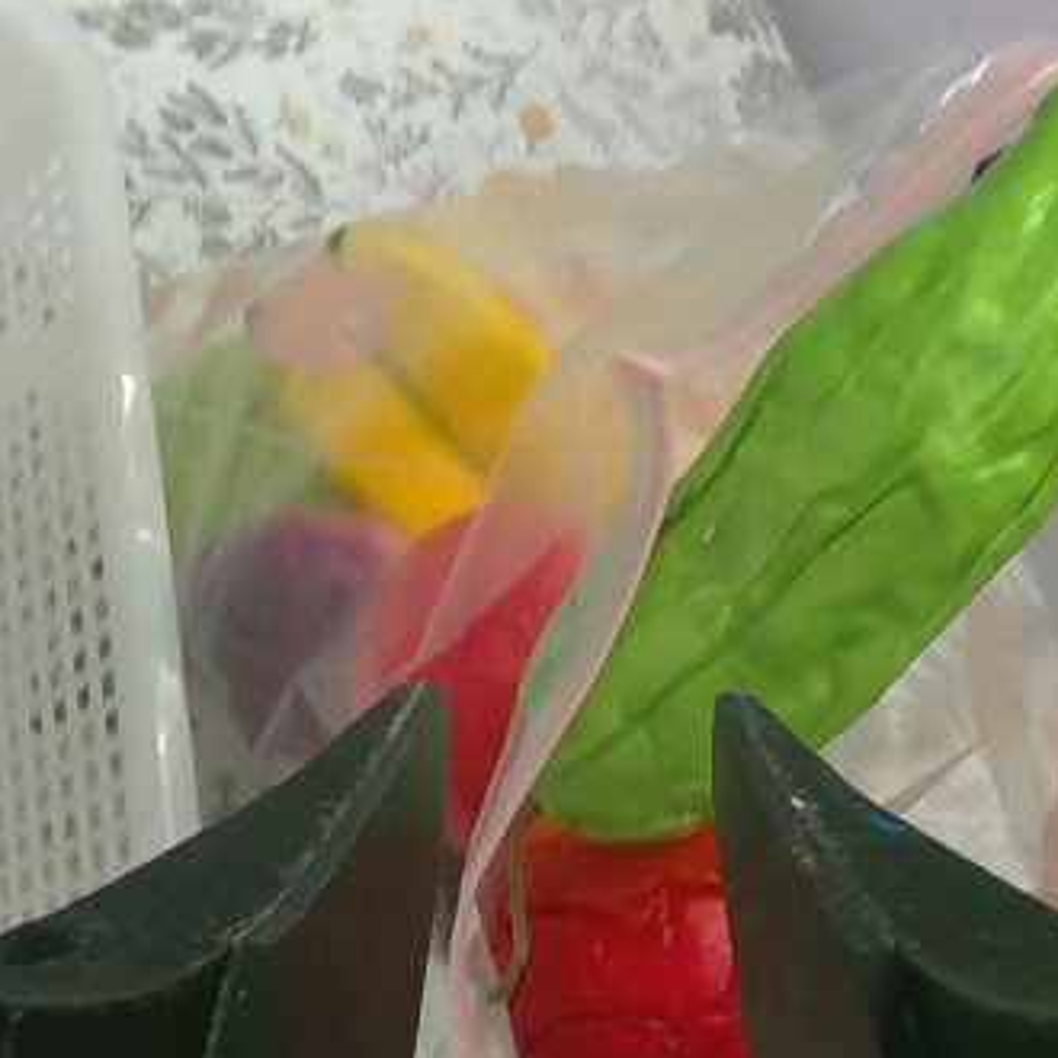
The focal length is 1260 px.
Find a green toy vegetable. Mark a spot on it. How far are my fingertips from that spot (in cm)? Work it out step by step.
Where the fingertips would meet: at (575, 718), depth ≈ 14.9 cm
Green toy vegetable: at (921, 418), depth ≈ 15.3 cm
Forward = object depth - fingertip depth = 15.3 - 14.9 = 0.4 cm
Right of the fingertips ≈ 4.2 cm
Down from the fingertips ≈ -3.6 cm
Straight-line distance = √(forward² + right² + down²) = √(0.4² + 4.2² + (-3.6)²) = 5.5 cm
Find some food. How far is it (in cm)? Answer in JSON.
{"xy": [623, 1005], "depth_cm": 19.5}
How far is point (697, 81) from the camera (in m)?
0.690
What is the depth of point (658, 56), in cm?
67.8
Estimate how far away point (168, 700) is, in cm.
31.5
